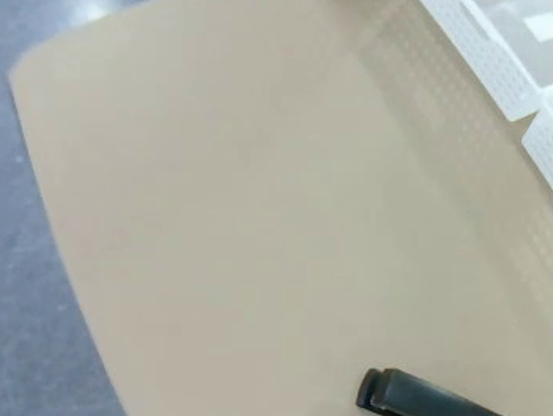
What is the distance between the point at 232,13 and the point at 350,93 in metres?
0.152

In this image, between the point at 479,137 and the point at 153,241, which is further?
the point at 479,137

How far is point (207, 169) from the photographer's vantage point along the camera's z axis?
502 mm

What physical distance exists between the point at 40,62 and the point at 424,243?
1.363ft

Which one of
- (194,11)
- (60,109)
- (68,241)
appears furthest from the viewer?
(194,11)

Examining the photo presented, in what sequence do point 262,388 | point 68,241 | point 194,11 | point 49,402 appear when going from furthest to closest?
point 49,402
point 194,11
point 68,241
point 262,388

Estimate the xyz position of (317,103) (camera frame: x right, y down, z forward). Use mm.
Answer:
(37, -99, 536)

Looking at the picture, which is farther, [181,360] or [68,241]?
[68,241]

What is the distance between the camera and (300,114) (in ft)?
1.737

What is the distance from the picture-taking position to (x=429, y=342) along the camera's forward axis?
45.2cm

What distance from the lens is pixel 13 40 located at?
170.5 cm

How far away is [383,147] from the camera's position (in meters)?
0.521

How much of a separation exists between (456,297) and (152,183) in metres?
0.281

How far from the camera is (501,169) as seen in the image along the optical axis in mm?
522

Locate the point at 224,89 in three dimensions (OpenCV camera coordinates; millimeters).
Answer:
(-51, -113, 535)

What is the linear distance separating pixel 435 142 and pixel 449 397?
0.246 m

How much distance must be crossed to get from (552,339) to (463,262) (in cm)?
10.8

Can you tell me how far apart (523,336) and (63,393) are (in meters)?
1.174

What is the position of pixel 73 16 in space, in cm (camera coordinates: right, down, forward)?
(-67.5, -63.1, 173.7)

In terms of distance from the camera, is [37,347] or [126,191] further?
[37,347]

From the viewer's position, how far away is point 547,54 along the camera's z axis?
1.921 ft

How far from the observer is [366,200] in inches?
19.64

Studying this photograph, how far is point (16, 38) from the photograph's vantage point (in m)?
1.704
